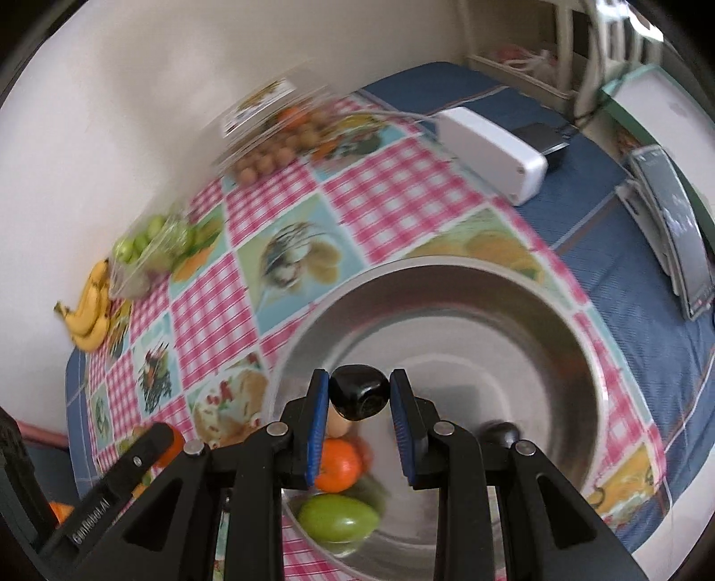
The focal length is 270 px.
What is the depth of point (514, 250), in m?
0.195
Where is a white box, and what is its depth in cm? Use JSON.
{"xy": [491, 147], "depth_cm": 18.5}
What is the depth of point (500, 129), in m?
0.185
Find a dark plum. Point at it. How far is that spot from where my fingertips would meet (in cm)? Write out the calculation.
Where the fingertips would meet: at (358, 382), depth ≈ 12.9 cm
Dark plum: at (359, 397), depth ≈ 11.5 cm
Forward = object depth - fingertip depth = 11.5 - 12.9 = -1.4 cm
Right of the fingertips ≈ 0.0 cm
Down from the fingertips ≈ 0.3 cm
Straight-line distance = √(forward² + right² + down²) = √((-1.4)² + 0.0² + 0.3²) = 1.4 cm
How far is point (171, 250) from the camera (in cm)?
30.7
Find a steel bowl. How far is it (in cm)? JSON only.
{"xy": [559, 331], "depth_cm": 14.1}
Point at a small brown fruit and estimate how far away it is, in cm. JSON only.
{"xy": [337, 427], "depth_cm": 17.8}
